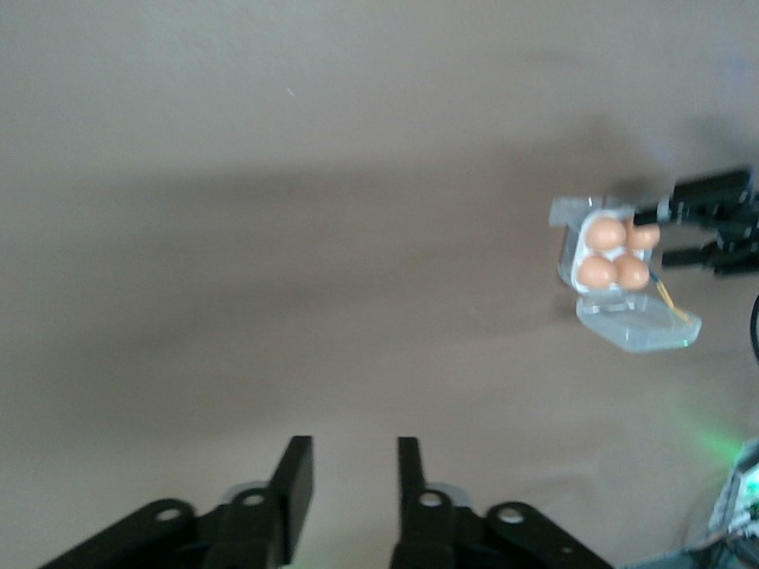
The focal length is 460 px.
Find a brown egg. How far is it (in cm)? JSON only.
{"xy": [597, 273], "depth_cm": 51.7}
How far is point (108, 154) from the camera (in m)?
0.385
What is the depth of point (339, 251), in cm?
47.7
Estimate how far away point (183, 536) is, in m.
0.106
